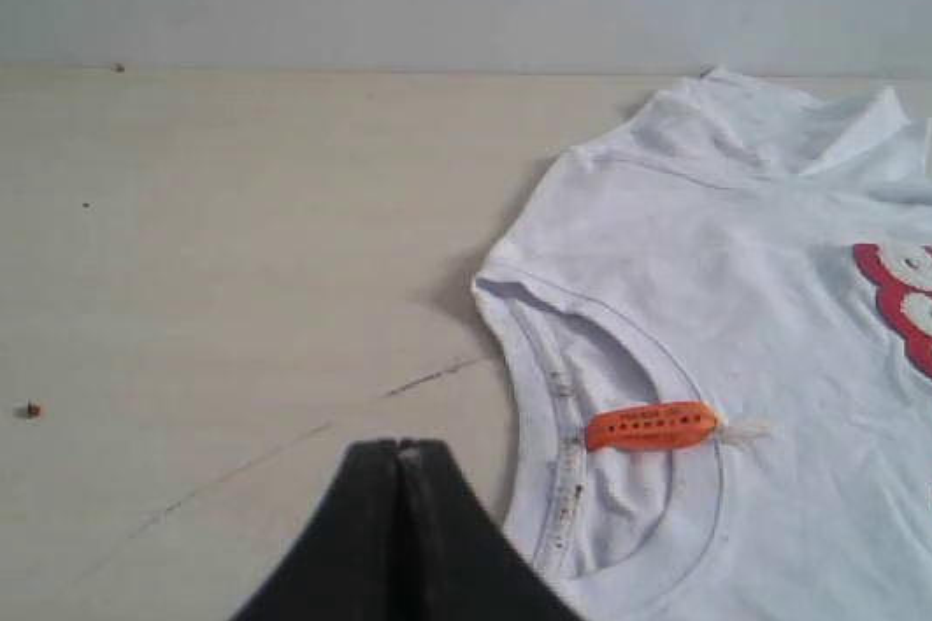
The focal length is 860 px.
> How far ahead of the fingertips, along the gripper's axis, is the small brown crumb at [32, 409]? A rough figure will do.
I'd say 9 inches.
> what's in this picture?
a white shirt with a red and white design lies on a pale surface with an orange tag at its neckline, and a dark gripper pokes in at the bottom.
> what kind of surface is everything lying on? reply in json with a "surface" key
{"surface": "light wood-like tabletop"}
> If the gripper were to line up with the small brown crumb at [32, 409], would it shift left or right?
Looks like left.
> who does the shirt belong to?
can't tell who owns it from the photo.
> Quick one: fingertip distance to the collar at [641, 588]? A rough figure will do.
Distance is 8 inches.
